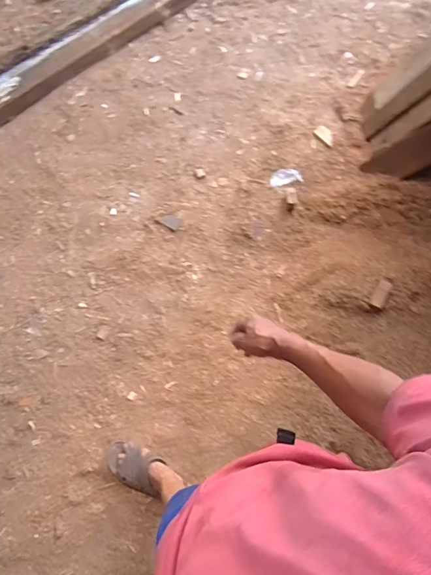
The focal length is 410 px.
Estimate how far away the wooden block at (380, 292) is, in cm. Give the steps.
Edges: (386, 279), (374, 308)
Real size ≈ 12.0 cm
Size in the image = √((386 − 374)² + (308 − 279)²) = 31 px
Depth = focal length × real size ÷ size in the image = 410 × 12.0 ÷ 31 = 158.7 cm
